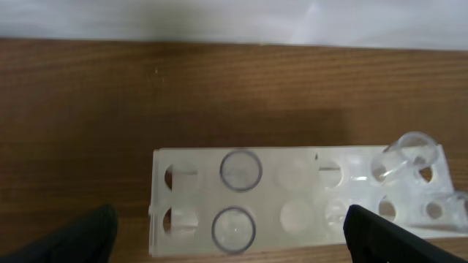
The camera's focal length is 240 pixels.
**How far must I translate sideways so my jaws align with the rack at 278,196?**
Right by 0.026 metres.

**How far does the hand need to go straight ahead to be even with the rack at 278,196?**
0.035 metres.

